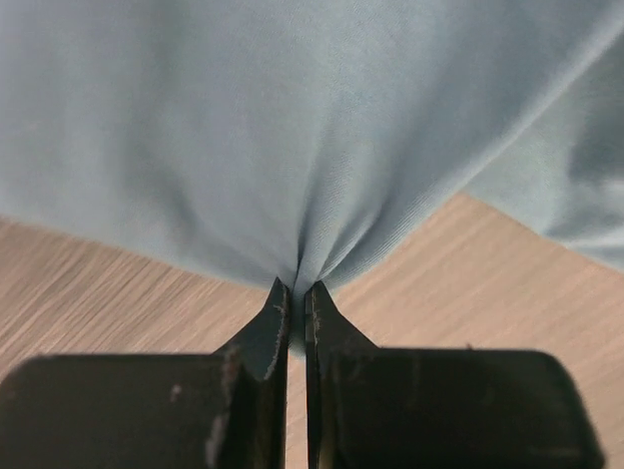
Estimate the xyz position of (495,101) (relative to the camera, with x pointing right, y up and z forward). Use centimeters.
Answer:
(6.7, 4.8, 14.3)

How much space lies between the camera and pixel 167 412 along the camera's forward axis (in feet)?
0.099

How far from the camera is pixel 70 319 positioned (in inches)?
7.12

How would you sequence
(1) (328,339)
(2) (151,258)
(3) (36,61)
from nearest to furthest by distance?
(1) (328,339) < (3) (36,61) < (2) (151,258)

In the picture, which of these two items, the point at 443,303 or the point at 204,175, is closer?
the point at 204,175

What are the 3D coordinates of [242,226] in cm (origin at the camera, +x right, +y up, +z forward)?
(-2.9, 0.3, 16.4)

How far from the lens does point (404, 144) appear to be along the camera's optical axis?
15.3 centimetres

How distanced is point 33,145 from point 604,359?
0.980 feet

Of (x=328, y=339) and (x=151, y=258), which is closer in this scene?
(x=328, y=339)

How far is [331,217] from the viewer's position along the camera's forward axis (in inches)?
6.24

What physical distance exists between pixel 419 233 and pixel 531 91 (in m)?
0.068

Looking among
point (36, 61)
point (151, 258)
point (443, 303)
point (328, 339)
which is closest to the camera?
point (328, 339)

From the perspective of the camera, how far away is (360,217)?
6.37 inches

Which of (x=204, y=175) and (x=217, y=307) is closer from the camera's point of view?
(x=204, y=175)

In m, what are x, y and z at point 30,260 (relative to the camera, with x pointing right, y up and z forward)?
(-0.120, -0.011, 0.166)

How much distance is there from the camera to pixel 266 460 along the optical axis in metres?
0.061

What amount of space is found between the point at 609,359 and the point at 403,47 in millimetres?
211

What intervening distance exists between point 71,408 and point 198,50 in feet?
0.427

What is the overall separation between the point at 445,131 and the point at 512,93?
2.6cm

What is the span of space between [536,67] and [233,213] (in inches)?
4.89

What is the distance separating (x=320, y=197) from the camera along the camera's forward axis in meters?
0.157

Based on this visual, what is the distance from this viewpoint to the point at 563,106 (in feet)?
0.484

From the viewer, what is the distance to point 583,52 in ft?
0.441
